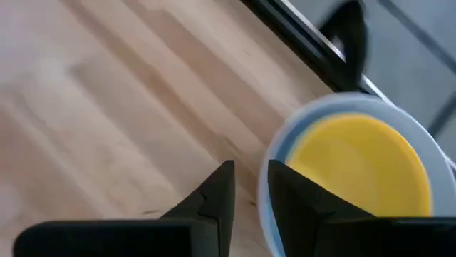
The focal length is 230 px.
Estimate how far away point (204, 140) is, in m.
0.223
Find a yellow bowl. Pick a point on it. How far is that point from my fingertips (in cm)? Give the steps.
Where the fingertips would meet: at (254, 169), depth ≈ 10.9 cm
Yellow bowl: at (353, 155), depth ≈ 21.5 cm
Ahead = object depth - fingertip depth = 21.5 - 10.9 = 10.6 cm
Right of the fingertips ≈ 10.3 cm
Down from the fingertips ≈ 0.6 cm
Total distance = √(ahead² + right² + down²) = √(10.6² + 10.3² + 0.6²) = 14.8 cm
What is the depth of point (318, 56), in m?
0.241
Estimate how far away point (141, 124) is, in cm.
21.8
